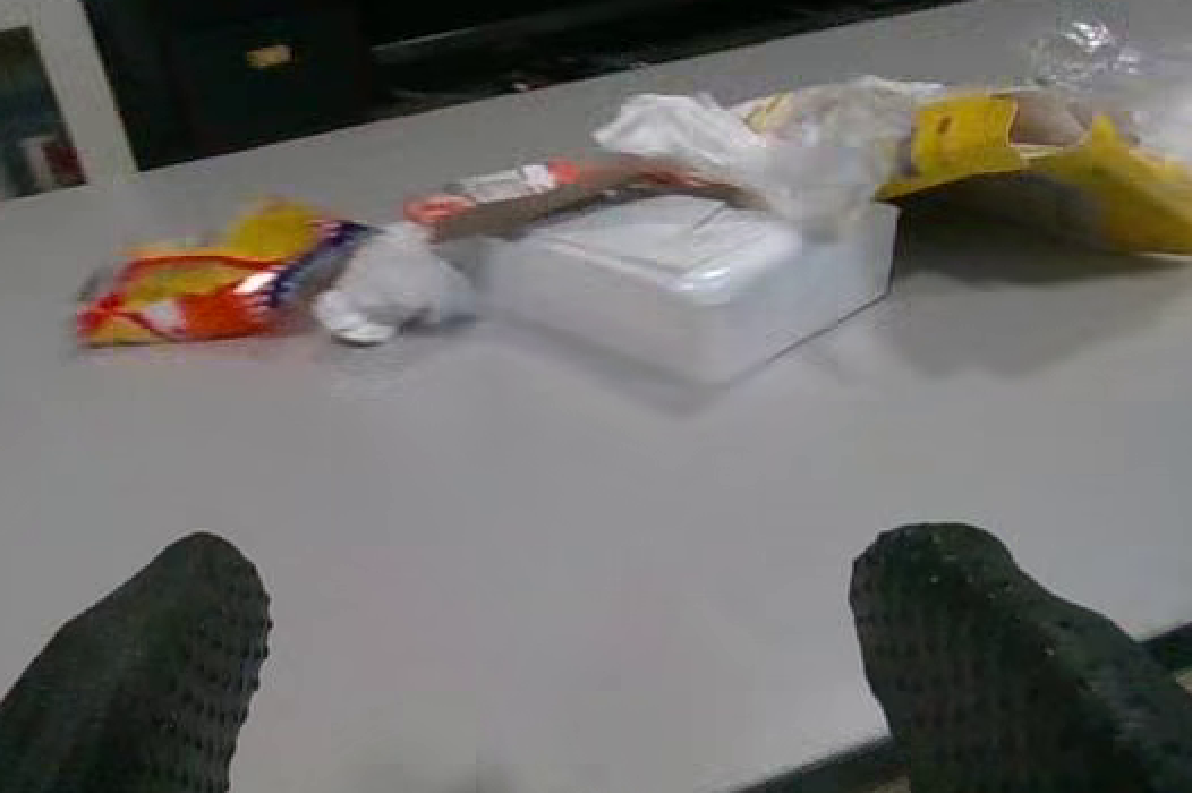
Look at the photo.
Prompt: How long would the snack bag at column 227, row 288 be if I held it up to a ruler? In cm, please.
Response: 14.0 cm

Prompt: What's the z-distance of the snack bag at column 227, row 288 from the camera? In cm, please.
Response: 39.6 cm

